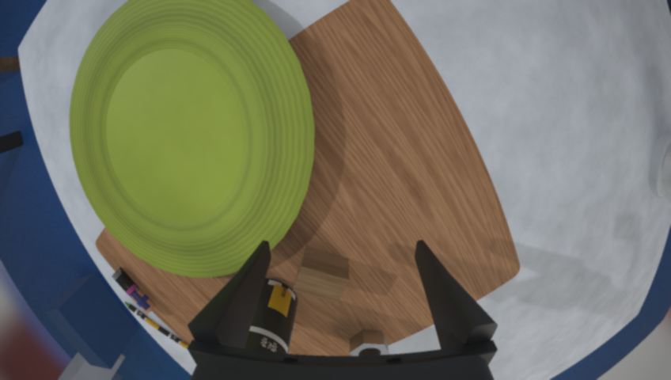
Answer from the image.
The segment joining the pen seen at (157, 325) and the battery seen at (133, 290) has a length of 71 mm.
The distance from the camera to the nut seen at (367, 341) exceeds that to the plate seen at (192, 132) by 57 mm.
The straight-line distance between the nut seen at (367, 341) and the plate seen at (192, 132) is 258 mm.
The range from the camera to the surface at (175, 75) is 176 mm.
